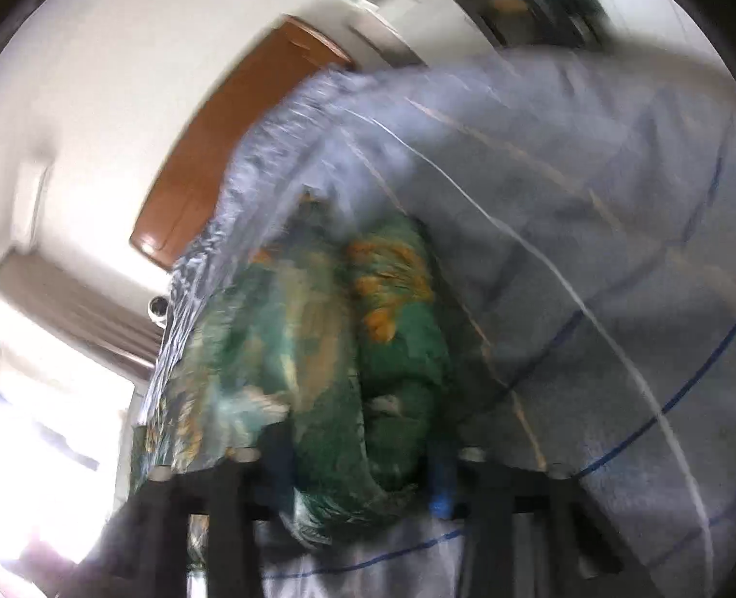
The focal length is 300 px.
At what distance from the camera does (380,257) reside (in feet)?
0.48

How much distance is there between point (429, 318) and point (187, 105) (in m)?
1.91

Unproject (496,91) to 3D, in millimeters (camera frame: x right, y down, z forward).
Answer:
(111, -179, 190)

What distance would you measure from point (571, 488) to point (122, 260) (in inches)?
97.84

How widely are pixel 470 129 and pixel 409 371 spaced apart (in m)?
0.20

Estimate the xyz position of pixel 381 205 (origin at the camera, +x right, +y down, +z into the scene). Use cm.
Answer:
(1.3, -8.2, 25.2)

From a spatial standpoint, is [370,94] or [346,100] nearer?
[370,94]

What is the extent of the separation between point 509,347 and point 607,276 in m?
0.05

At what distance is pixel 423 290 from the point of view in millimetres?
132

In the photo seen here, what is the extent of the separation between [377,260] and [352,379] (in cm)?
6.6

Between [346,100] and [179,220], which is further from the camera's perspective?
[179,220]

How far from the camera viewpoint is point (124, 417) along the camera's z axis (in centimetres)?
145.9

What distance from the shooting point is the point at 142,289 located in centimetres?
183.5

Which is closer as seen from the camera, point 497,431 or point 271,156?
point 497,431

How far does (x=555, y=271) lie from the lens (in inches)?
4.20

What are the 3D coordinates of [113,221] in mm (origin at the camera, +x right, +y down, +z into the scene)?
(-1759, -586, 1441)

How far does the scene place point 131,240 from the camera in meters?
1.51

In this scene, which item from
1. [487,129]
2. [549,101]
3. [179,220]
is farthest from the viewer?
[179,220]

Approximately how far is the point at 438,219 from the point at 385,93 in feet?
1.55

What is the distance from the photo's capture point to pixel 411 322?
119mm

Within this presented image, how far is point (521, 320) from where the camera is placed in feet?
0.37

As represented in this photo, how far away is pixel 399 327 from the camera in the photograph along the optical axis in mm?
117

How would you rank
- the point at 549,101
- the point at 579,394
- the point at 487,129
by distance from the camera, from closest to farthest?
the point at 579,394 → the point at 549,101 → the point at 487,129
